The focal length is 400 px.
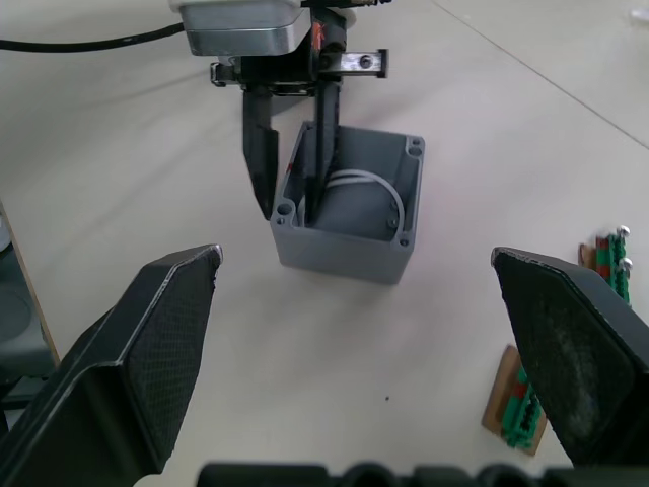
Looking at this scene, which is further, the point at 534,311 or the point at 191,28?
the point at 191,28

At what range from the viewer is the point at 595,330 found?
6.5 centimetres

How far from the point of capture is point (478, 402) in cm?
18.6

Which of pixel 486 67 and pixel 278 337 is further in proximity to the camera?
pixel 486 67

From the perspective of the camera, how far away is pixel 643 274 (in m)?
0.215

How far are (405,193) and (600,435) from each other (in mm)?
172

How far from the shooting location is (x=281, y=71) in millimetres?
183

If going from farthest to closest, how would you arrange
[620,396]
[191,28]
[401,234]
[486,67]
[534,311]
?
1. [486,67]
2. [401,234]
3. [191,28]
4. [534,311]
5. [620,396]

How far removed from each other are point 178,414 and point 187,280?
0.086ft

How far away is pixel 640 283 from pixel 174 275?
0.797ft

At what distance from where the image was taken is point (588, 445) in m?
0.066

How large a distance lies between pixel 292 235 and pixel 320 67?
0.267 ft

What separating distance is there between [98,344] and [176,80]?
293 millimetres

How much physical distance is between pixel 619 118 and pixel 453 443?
25.8cm

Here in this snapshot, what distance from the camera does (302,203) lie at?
0.697 feet

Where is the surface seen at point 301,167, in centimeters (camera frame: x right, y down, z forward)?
(-1.2, -3.9, 21.3)

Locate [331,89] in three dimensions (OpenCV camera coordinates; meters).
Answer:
(0.003, -0.076, 0.200)

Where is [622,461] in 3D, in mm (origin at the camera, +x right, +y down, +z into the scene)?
(47, 35, 62)

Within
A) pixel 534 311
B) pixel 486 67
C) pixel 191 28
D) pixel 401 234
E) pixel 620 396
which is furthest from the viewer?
pixel 486 67

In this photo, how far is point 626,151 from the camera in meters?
0.264

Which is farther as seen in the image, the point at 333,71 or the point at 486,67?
the point at 486,67

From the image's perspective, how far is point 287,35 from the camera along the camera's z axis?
128 mm

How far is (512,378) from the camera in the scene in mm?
189
